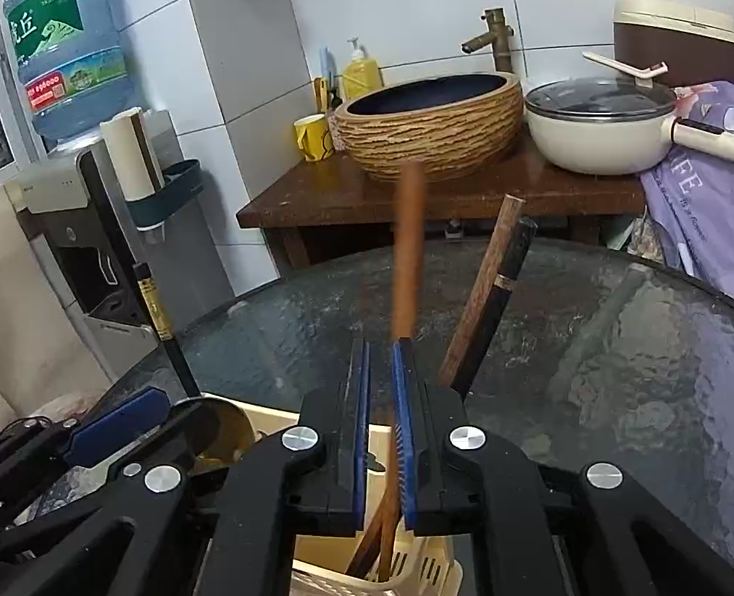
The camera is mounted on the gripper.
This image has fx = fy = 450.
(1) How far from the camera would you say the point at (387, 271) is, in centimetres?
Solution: Roughly 58.8 centimetres from the viewpoint.
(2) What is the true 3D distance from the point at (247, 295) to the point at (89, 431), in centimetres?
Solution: It's about 47.3 centimetres.
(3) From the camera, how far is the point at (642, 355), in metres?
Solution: Approximately 0.359 metres.
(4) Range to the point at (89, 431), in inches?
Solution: About 6.2 inches from the camera.
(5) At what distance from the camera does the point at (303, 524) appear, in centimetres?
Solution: 7.2 centimetres, roughly.
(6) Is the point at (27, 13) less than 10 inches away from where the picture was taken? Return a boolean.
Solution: False
